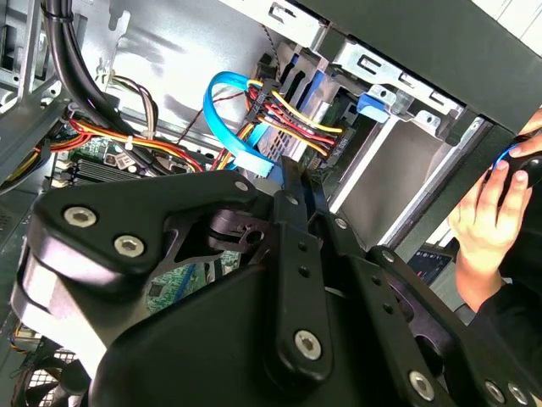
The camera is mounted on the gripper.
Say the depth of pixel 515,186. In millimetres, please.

About 388mm from the camera.

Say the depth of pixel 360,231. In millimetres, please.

About 281mm from the camera.

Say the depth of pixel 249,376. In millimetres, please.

About 62mm from the camera.

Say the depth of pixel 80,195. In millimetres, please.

About 75mm from the camera.

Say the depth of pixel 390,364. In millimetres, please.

About 69mm from the camera.

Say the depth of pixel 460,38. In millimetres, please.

About 153mm from the camera.

